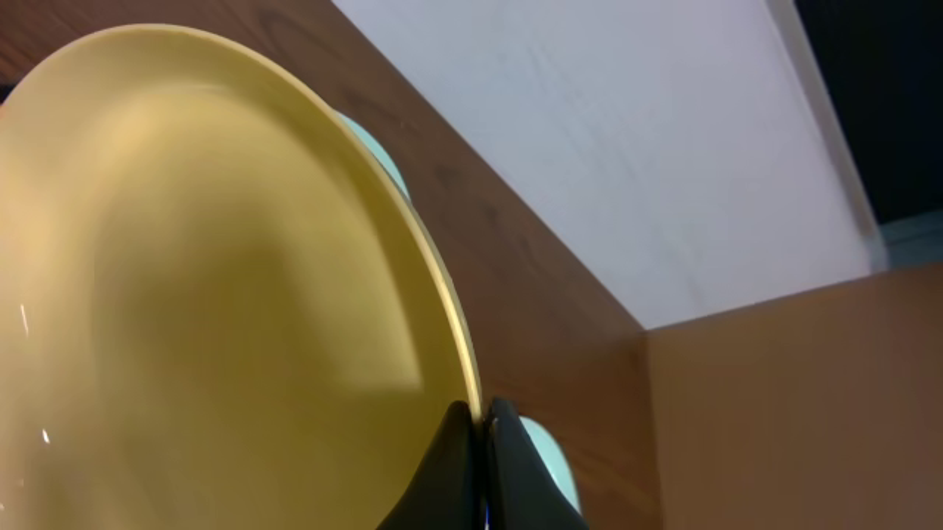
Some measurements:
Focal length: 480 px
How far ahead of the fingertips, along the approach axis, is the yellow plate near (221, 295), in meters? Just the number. 0.039
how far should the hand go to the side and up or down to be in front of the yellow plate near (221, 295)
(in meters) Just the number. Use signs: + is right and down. -0.065, -0.011
